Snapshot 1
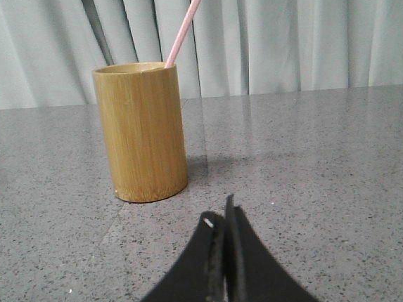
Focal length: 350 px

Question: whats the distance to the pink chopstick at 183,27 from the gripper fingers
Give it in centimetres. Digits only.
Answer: 26.2

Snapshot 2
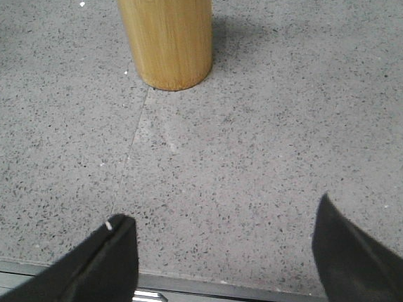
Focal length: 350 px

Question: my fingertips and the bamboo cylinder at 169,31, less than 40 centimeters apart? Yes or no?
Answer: yes

